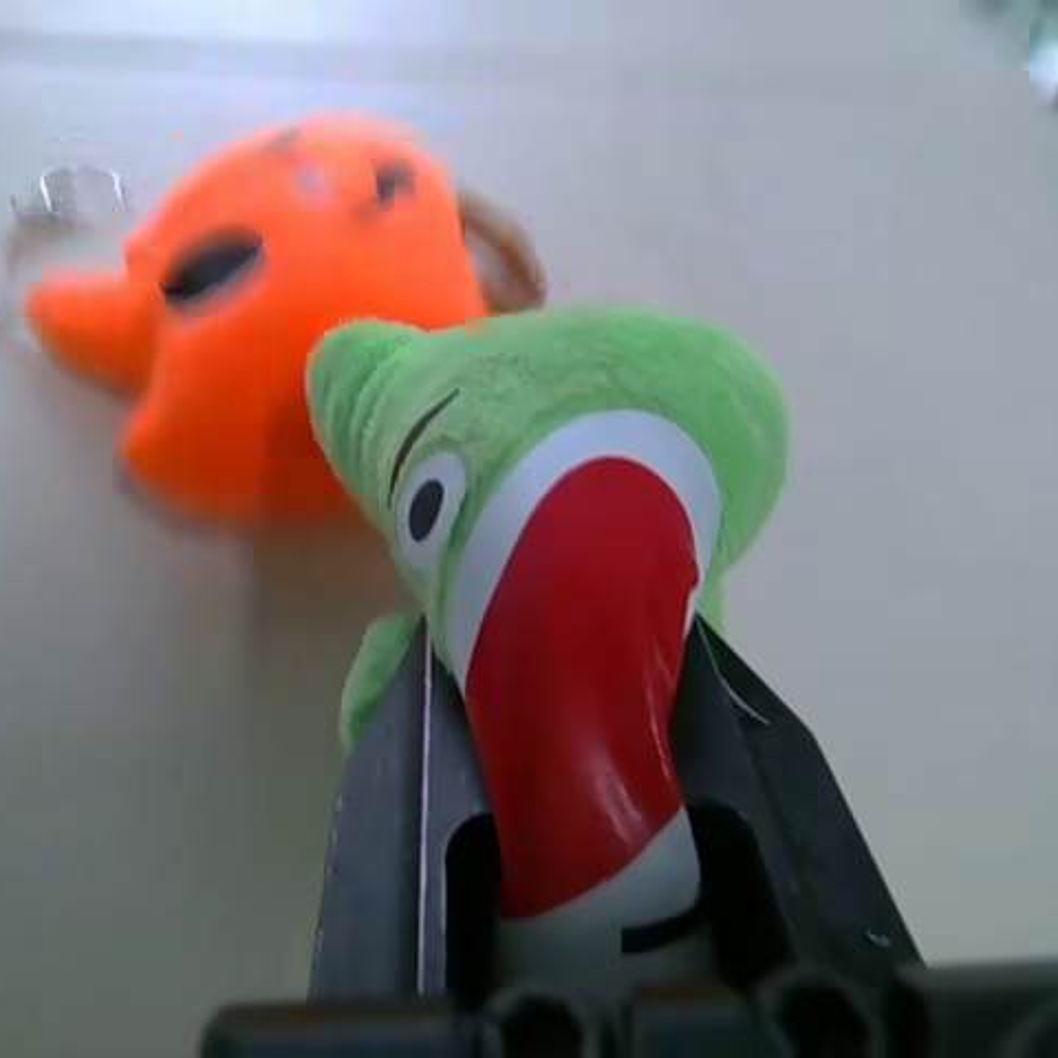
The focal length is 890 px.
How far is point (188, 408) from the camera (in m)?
0.151
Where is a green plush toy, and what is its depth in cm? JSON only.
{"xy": [565, 472], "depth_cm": 6.9}
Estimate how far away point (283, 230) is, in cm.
15.9
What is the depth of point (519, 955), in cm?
6.1
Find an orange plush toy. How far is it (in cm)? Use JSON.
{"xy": [325, 221], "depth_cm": 15.9}
